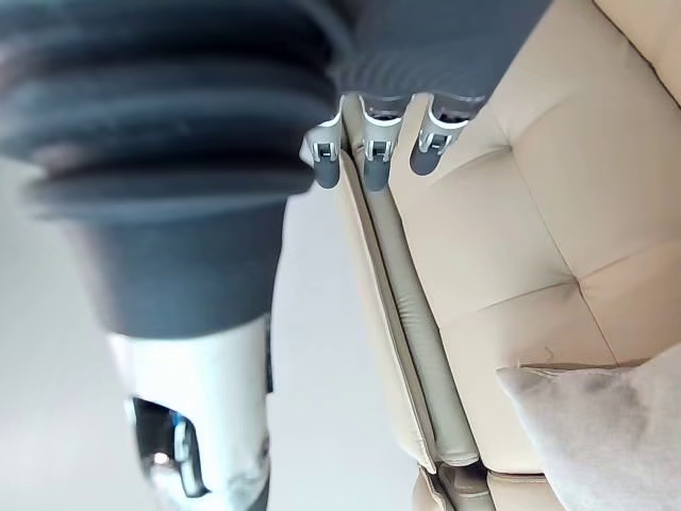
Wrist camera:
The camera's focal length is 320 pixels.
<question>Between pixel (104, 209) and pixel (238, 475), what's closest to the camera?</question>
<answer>Pixel (104, 209)</answer>
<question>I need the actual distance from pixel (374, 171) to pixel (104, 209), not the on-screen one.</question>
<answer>0.13 meters</answer>
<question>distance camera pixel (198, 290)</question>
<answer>0.06 meters</answer>
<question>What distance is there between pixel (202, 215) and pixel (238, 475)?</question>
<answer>0.06 meters</answer>
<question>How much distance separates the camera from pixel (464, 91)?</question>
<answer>0.08 meters</answer>
